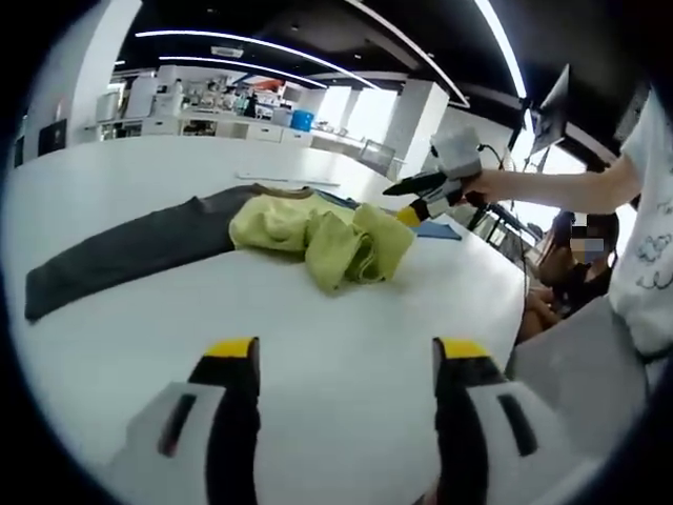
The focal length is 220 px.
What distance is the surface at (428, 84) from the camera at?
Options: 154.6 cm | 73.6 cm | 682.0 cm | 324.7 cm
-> 324.7 cm
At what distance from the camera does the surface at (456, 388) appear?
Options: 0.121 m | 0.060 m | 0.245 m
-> 0.060 m
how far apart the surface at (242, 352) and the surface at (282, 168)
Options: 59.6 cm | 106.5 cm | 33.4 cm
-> 59.6 cm
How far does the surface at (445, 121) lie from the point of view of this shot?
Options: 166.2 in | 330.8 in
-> 166.2 in
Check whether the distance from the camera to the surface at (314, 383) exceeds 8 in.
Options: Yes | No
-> No
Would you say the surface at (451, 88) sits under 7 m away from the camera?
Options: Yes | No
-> Yes
